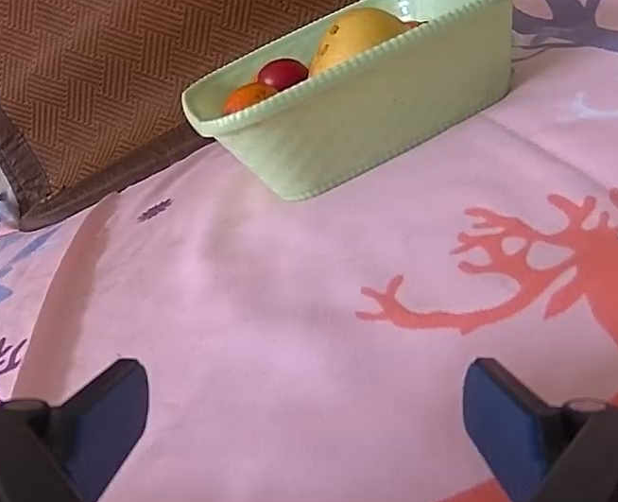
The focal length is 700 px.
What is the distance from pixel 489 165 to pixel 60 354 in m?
0.205

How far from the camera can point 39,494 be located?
2.74 inches

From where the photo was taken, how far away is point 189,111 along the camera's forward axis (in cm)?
37.2

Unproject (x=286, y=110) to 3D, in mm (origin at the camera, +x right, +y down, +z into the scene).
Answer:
(-10, -61, 301)

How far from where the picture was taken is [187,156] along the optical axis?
54.0 centimetres

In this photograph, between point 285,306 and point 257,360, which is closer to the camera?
point 257,360

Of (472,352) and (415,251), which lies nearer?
(472,352)

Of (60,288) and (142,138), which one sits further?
(142,138)

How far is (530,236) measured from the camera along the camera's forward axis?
0.230m

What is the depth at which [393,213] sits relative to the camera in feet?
0.941

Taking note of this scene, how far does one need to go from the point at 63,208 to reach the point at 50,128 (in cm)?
10.0

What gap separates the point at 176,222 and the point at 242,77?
4.73 inches

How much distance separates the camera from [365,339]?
0.225 metres

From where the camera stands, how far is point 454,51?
1.026 feet

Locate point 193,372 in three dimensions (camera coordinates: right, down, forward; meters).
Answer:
(-0.042, 0.044, 0.251)

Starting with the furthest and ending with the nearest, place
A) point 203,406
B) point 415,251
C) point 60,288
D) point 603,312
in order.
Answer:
1. point 60,288
2. point 415,251
3. point 203,406
4. point 603,312

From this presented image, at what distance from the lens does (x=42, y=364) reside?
0.297 m

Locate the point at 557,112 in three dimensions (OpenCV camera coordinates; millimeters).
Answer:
(111, -60, 297)

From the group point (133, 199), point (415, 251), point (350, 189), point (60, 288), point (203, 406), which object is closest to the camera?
point (203, 406)

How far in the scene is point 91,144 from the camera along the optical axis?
60.6 centimetres

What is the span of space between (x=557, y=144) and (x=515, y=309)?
101 mm

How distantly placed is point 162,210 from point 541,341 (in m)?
0.282

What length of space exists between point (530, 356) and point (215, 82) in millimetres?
322
